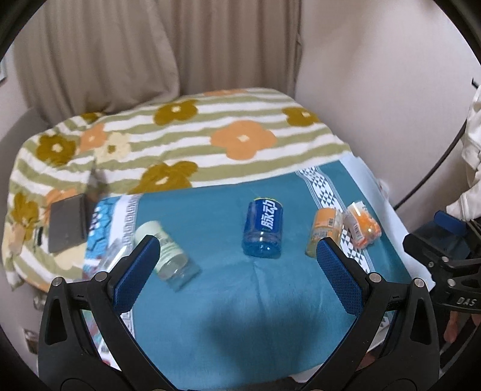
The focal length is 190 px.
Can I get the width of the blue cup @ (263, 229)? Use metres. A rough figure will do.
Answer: 0.06
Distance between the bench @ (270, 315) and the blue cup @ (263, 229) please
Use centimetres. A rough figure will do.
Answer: 15
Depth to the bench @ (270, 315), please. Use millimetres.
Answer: 238
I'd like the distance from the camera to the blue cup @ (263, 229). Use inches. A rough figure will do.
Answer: 11
